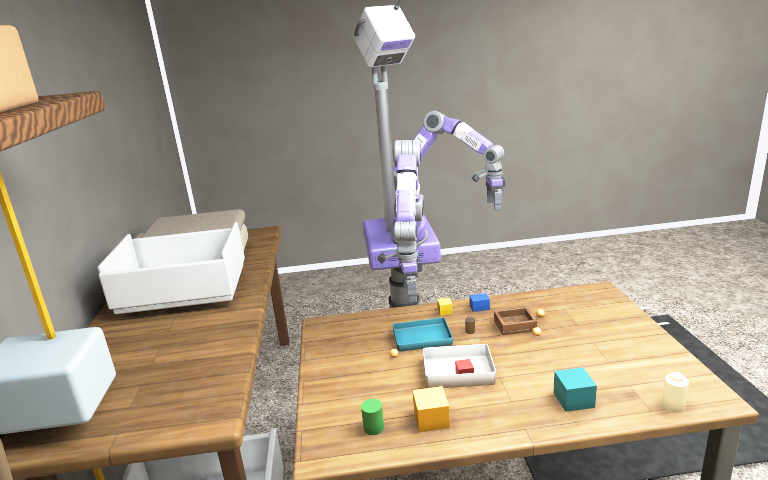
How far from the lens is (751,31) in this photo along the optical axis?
170.92 inches

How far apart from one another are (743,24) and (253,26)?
12.524 feet

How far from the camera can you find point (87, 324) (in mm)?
2383

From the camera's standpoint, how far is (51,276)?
84.15 inches

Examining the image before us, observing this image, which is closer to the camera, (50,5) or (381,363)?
(381,363)

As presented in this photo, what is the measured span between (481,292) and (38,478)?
114.07 inches

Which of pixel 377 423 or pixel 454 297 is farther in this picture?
pixel 454 297

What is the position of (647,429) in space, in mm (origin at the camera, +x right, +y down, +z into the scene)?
(723, 520, 1492)

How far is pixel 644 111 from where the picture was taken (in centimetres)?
448.8

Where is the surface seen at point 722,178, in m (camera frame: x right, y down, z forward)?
(2.982, -0.542, 4.792)

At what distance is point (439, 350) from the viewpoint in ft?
6.07

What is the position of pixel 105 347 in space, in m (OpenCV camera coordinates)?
(-0.903, 0.348, 1.763)

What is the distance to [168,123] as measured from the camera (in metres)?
3.91

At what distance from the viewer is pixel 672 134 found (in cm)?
458.9

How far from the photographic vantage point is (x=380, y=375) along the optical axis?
1.81 metres

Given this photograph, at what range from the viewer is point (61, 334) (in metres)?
1.72

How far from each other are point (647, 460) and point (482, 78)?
115.30 inches

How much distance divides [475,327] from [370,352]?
40.9 cm

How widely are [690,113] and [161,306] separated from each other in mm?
4360

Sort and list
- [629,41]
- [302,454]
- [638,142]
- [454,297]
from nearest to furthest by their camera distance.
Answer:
[302,454] < [454,297] < [629,41] < [638,142]

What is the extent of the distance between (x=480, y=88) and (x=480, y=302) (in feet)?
8.55

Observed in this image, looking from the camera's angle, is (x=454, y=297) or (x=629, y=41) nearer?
(x=454, y=297)

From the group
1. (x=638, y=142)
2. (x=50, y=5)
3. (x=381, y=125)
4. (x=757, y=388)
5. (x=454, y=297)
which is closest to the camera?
(x=381, y=125)
